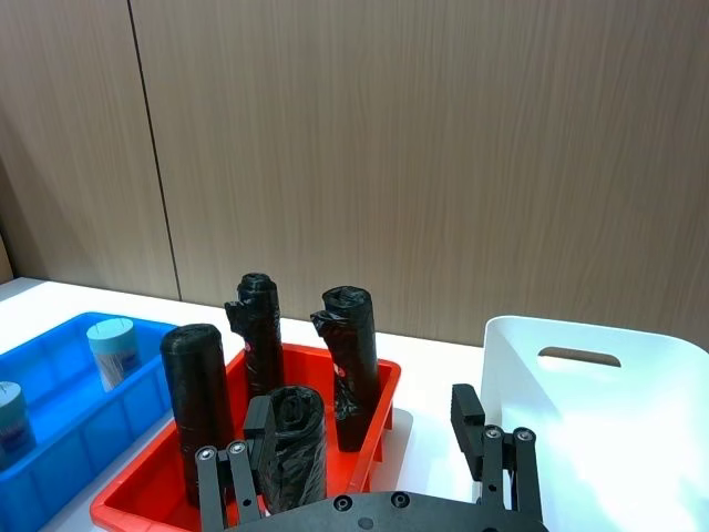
- does point (170, 429) exceed 300 mm in distance from the camera
(Y/N)
- Y
- what is distance of point (632, 276) to the camera
Measure in mm. A rough figure will do. Answer in a sentence.
- Point (632, 276) sits 533 mm from the camera.
- Find the depth of point (495, 406). Measure in mm. A rough figure will do. Answer in a sentence.
- Point (495, 406) appears at a camera distance of 480 mm.
